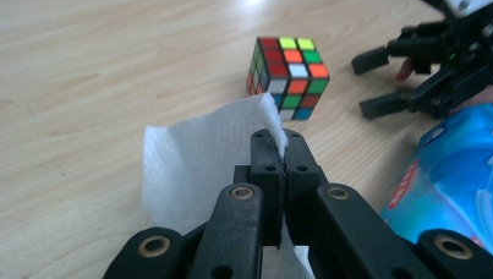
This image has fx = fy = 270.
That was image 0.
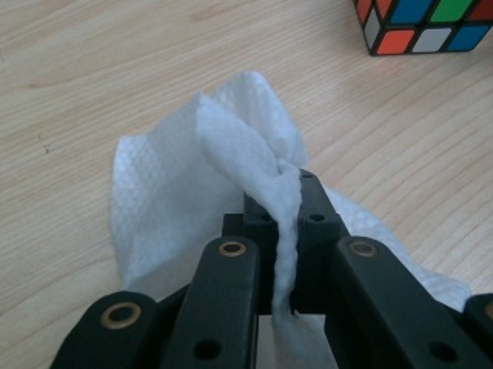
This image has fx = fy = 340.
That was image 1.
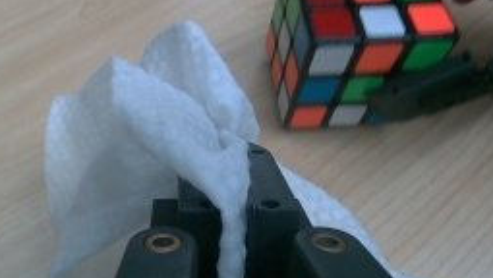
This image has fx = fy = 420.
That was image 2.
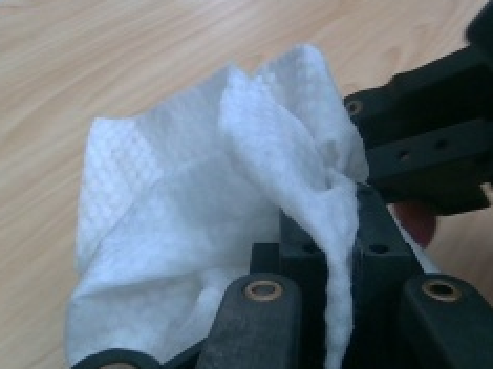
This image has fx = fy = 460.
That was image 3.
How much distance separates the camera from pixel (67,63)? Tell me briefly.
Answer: Pixel (67,63) appears at a camera distance of 306mm.
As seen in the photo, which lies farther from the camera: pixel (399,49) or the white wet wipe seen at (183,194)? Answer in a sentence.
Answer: Of pixel (399,49) and the white wet wipe seen at (183,194), the one farther from the camera is pixel (399,49).
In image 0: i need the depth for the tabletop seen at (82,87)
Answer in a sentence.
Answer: The tabletop seen at (82,87) appears at a camera distance of 250mm.
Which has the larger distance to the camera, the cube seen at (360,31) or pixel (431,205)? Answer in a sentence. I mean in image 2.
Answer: Depth comparison of the cube seen at (360,31) and pixel (431,205): the farther is pixel (431,205).
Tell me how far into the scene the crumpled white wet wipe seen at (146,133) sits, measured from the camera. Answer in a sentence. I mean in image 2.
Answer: The camera depth at the crumpled white wet wipe seen at (146,133) is 92mm.
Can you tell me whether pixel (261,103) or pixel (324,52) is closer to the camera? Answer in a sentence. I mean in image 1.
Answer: Of pixel (261,103) and pixel (324,52), the one in front from the camera's view is pixel (261,103).
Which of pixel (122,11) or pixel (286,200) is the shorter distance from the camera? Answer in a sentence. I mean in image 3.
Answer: Of pixel (122,11) and pixel (286,200), the one in front from the camera's view is pixel (286,200).
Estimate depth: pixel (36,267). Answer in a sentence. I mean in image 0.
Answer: By my estimate, pixel (36,267) is 165mm from the camera.
